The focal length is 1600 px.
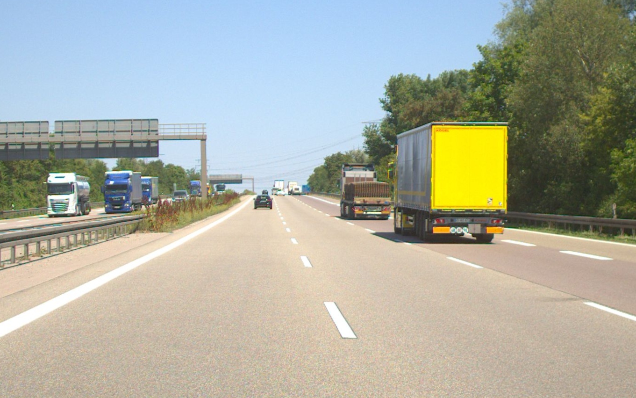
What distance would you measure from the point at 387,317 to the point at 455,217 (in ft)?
106

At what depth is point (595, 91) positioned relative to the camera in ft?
260

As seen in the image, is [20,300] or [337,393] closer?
[337,393]

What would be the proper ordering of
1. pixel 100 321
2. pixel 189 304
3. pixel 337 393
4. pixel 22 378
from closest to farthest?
pixel 337 393 → pixel 22 378 → pixel 100 321 → pixel 189 304

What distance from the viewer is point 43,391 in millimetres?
12427

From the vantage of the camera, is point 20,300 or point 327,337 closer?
point 327,337

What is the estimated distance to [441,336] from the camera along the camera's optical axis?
693 inches

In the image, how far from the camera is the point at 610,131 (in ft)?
235

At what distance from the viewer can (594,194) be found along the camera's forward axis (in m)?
78.8

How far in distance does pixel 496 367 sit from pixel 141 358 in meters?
3.32

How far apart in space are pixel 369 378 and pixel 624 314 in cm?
838

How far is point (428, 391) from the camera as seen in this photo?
12.6 metres

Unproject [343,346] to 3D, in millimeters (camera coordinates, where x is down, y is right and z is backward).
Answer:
(1502, 258, -16432)

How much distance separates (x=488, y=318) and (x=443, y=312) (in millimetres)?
1188

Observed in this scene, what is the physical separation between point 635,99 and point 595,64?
38.3ft

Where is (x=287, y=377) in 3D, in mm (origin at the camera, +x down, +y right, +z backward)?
(1504, -263, -13564)

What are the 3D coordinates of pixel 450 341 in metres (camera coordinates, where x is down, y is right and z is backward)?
(1.52, 1.42, -17.22)

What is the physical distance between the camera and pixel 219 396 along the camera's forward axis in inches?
482

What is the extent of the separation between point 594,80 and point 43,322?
2479 inches

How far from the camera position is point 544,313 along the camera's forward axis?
21254 mm

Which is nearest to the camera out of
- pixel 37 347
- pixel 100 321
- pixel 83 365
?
pixel 83 365

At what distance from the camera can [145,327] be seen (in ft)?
60.9

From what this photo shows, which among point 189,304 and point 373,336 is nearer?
point 373,336
